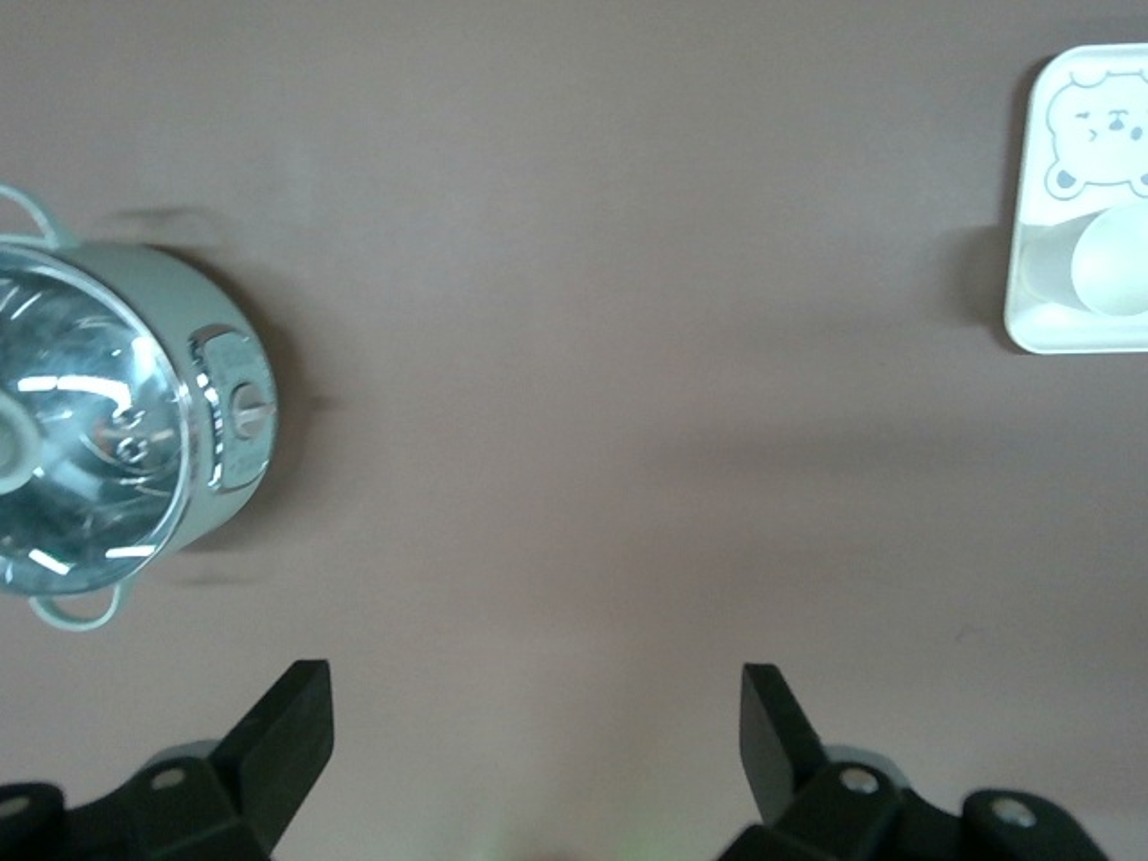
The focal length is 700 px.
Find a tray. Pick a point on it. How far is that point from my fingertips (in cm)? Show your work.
Where the fingertips would meet: pixel (536, 701), depth: about 16.4 cm
Tray: pixel (1032, 216), depth: about 52.8 cm
Forward = object depth - fingertip depth = 52.8 - 16.4 = 36.4 cm
Right of the fingertips: about 35.7 cm
Down from the fingertips: about -23.3 cm
Straight-line distance = sqrt(forward^2 + right^2 + down^2) = sqrt(36.4^2 + 35.7^2 + (-23.3)^2) = 56.1 cm
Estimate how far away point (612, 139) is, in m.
0.530
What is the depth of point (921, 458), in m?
0.579
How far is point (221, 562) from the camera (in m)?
0.625
